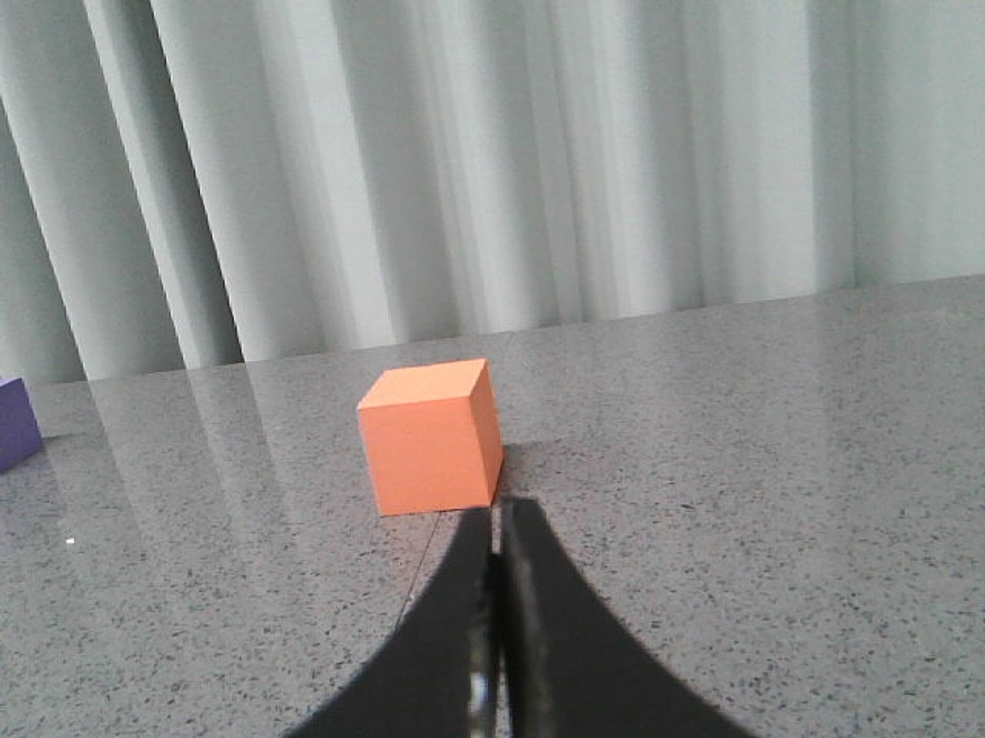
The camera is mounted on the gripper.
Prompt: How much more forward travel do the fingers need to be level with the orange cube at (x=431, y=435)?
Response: 24.9 centimeters

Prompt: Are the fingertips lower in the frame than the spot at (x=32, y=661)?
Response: No

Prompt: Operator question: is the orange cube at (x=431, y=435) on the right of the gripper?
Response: No

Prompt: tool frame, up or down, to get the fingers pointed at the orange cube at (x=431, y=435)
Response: Down

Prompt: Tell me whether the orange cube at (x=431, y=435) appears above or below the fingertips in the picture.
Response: Above

